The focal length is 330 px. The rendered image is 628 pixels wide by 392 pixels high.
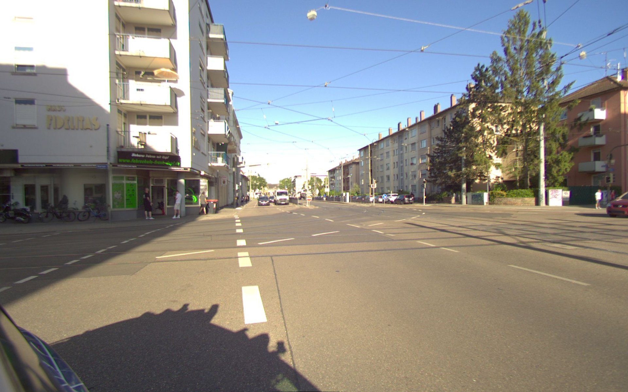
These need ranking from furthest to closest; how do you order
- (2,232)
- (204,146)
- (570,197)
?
(570,197) > (204,146) > (2,232)

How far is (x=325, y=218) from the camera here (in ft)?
62.0

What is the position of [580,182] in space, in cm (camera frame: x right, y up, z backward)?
(3172, 147, -3821)

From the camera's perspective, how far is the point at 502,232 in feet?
35.1

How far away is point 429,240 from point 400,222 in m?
5.25

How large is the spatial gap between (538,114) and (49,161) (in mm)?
40412

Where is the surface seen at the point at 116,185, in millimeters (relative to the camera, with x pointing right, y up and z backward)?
(-11590, 584, -19653)

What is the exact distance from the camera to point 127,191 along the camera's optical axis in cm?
2013

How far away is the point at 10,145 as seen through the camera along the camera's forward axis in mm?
17230

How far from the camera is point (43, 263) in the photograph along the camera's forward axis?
6.99 meters

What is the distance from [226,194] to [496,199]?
34.0 meters

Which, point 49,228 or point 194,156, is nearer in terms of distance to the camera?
point 49,228

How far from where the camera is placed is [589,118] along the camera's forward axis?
3616 centimetres

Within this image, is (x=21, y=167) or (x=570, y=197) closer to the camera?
(x=21, y=167)

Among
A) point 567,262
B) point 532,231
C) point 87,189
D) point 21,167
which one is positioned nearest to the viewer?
point 567,262

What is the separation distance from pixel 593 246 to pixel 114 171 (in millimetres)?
22146

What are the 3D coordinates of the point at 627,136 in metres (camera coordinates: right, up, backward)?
(33.03, 5.93, -33.90)

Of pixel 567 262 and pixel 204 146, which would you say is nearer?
pixel 567 262

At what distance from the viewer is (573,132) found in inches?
1529

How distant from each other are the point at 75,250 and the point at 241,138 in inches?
2805

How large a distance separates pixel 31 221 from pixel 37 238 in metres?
9.48

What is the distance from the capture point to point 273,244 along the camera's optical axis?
9.18 m

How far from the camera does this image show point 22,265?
6.78m
